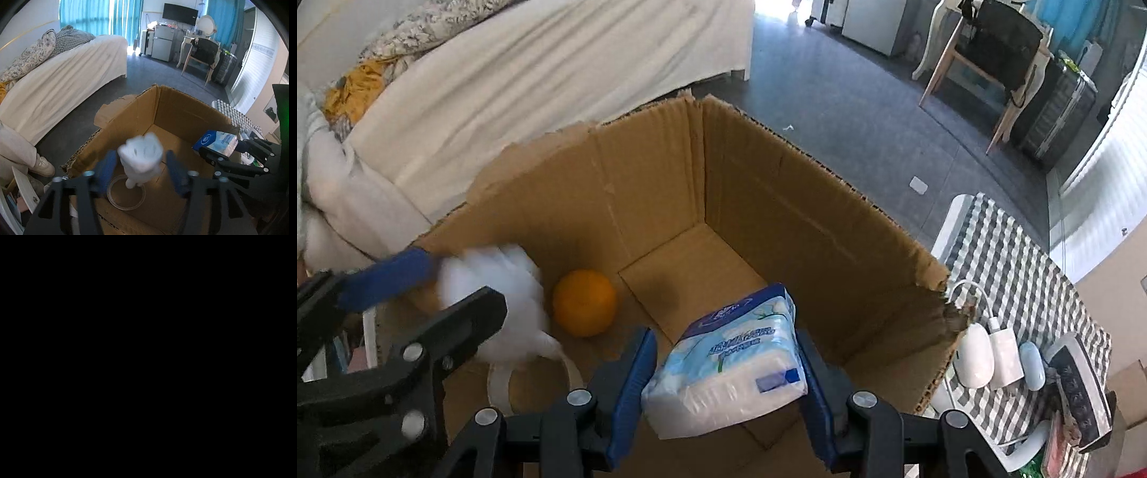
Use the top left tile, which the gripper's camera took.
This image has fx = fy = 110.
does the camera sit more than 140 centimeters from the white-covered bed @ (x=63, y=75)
No
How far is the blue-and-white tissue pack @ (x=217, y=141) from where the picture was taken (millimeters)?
Approx. 136 millimeters
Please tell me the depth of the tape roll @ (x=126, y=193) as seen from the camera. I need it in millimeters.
Approx. 218 millimeters
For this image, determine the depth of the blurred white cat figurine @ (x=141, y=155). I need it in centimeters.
Approx. 9.9 centimeters
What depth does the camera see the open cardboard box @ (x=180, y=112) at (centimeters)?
Approx. 27.6 centimeters
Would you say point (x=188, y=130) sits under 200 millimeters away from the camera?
No
